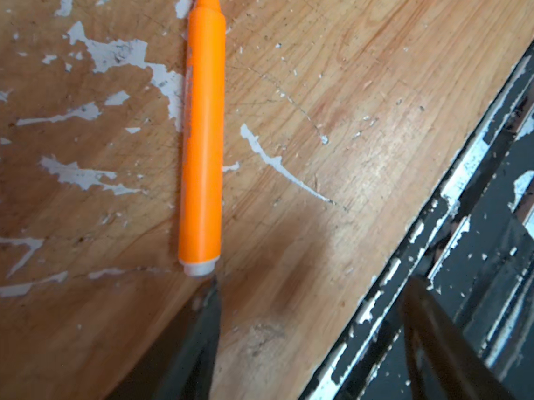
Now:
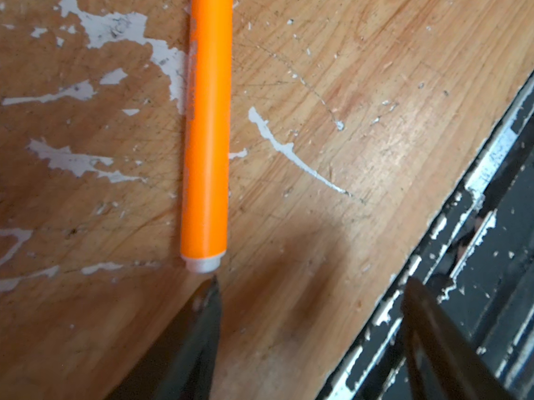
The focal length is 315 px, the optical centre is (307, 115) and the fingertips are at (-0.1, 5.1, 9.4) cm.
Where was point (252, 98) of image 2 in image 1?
[244, 116]
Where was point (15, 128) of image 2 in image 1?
[28, 146]
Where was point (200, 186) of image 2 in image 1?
[196, 197]
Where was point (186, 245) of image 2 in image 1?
[183, 251]
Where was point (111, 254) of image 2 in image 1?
[115, 260]
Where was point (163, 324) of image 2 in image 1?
[164, 324]
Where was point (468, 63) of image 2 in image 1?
[442, 80]
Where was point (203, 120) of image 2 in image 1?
[199, 137]
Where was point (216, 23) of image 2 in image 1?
[210, 49]
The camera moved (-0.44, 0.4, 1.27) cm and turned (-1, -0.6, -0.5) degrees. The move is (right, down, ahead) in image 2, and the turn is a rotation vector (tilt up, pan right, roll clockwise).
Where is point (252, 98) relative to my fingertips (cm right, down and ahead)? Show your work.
In image 1: (244, 116)
Lens distortion: small, but non-square pixels can throw off triangulation
Estimated depth ≈ 12.8 cm
Right of the camera = (x − centre x) × depth ÷ focal length = (252 − 307) × 12.8 ÷ 315 = -2.2 cm
Down from the camera = (y − centre y) × depth ÷ focal length = (98 − 115) × 12.8 ÷ 315 = -0.7 cm
Offset = (right, down, depth) − fingertips = (-2.2, -0.7, 12.8) − (-0.1, 5.1, 9.4) = (-2.1, -5.8, 3.4) cm
Between the fingers? no
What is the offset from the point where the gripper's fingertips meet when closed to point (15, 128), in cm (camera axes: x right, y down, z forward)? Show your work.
In image 1: (28, 146)
Lens distortion: small
Without the rotation = (28, 146) rotated by (1, 0.6, 0.5) degrees = (34, 138)
Parallax in x = 34 − 15 = 19 px
Pixels from centre = 34 − 307 = -273 px
Depth = (focal length × move right − pixels from centre × move ahead) ÷ parallax = (315 × (-0.44) − (-273) × 1.27) ÷ 19 = (-138.6 − (-346.71)) ÷ 19 = 208.11 ÷ 19 = 11.0 cm
Right of the camera = (x − centre x) × depth ÷ focal length = (15 − 307) × 11.0 ÷ 315 = -10.2 cm
Down from the camera = (y − centre y) × depth ÷ focal length = (128 − 115) × 11.0 ÷ 315 = 0.5 cm
Offset = (right, down, depth) − fingertips = (-10.2, 0.5, 11.0) − (-0.1, 5.1, 9.4) = (-10.1, -4.6, 1.6) cm
Between the fingers? no
